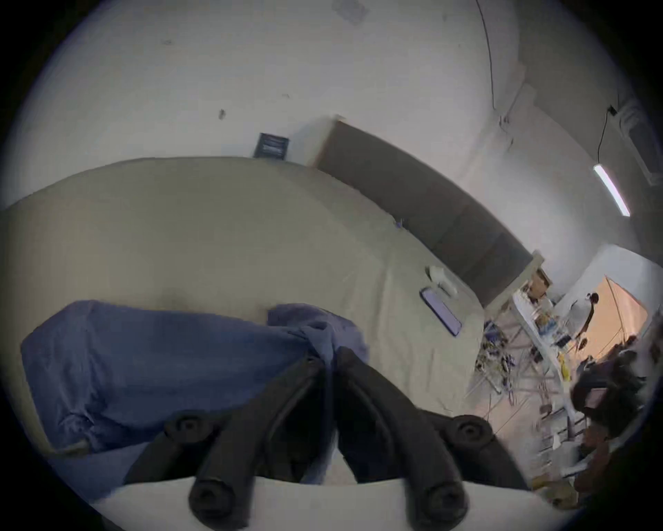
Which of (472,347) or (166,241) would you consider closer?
(166,241)

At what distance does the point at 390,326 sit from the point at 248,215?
39.1cm

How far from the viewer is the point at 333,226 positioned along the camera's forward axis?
54.2cm

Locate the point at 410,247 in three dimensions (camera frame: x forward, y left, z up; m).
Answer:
(0.662, -0.279, 0.068)

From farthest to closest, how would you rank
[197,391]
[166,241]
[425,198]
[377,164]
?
[377,164], [425,198], [166,241], [197,391]

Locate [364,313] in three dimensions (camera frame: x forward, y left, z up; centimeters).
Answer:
(35.5, -6.1, -8.8)

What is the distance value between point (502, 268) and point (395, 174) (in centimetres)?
57.0

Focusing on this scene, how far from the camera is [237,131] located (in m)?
0.67

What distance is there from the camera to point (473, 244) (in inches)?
23.60

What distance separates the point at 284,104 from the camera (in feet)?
2.32

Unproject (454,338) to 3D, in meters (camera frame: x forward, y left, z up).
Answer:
(0.434, -0.326, -0.192)

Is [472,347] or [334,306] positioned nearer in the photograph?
[334,306]

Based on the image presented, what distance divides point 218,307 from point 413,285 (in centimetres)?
47.1

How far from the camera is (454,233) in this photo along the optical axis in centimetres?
64.1

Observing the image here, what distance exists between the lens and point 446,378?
32.6cm

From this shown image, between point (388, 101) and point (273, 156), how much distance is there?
36.27 inches

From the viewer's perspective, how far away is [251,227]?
0.39m

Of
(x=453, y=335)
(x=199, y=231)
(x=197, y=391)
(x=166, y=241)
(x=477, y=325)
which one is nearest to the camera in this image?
(x=197, y=391)

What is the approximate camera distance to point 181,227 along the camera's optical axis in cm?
29.8

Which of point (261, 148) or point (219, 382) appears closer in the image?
point (219, 382)

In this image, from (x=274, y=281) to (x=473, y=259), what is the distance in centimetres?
69.1

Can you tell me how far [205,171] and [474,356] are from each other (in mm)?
989

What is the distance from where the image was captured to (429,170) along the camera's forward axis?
0.66 m
